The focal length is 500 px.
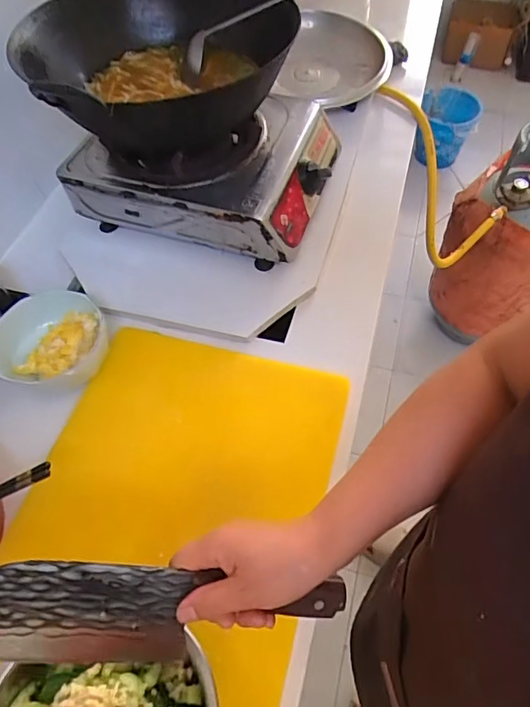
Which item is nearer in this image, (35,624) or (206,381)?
(35,624)

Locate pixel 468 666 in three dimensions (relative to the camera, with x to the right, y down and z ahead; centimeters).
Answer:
(12.0, 18.3, 29.9)

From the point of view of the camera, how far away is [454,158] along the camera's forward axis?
203.6cm

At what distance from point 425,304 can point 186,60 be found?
1211 millimetres

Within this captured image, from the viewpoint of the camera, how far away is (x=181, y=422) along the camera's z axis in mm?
640

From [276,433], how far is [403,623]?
26.4cm

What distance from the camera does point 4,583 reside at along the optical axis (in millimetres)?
368

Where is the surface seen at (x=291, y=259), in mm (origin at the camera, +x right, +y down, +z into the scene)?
(38, -136, 713)

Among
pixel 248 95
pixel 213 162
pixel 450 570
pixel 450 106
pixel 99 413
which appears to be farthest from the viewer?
pixel 450 106

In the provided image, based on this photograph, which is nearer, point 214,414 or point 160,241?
point 214,414

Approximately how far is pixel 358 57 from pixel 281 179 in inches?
18.52

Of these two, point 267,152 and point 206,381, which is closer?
point 206,381

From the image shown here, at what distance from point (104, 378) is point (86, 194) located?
288 millimetres

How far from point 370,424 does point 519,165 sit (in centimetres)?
84.1

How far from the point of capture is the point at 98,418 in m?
0.638

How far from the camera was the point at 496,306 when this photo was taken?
137.3cm

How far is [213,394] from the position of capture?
652 mm

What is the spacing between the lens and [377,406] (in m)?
1.566

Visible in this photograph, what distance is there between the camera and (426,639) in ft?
1.213

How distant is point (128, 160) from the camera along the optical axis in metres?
0.729

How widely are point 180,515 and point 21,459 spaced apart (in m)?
0.218

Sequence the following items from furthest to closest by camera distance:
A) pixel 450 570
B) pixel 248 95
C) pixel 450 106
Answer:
pixel 450 106 → pixel 248 95 → pixel 450 570

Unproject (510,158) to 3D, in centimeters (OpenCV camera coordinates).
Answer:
(61.5, -48.9, 118.5)
